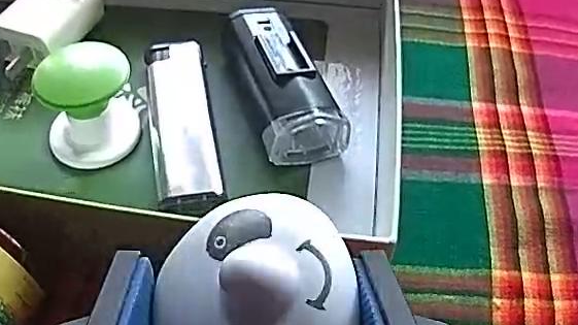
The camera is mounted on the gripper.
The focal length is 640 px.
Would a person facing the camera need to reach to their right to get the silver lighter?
yes

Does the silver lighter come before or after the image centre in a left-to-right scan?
before

